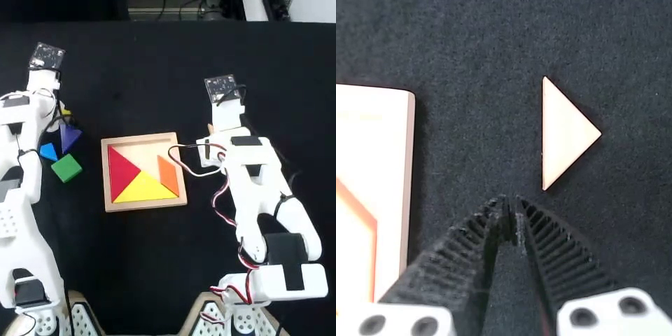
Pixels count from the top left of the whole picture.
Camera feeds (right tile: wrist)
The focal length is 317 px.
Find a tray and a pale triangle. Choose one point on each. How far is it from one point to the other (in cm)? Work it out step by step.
Tray: pixel (378, 126), depth ≈ 14.3 cm
Pale triangle: pixel (563, 133), depth ≈ 13.6 cm
Difference in the image plane ≈ 8.2 cm
Depth difference = 14.3 - 13.6 = 0.7 cm
Straight-line distance = √(difference in the image plane² + depth difference²) = √(8.2² + 0.7²) = 8.2 cm
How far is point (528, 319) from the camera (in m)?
0.15
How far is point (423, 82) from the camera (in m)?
0.14
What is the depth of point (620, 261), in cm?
14.8
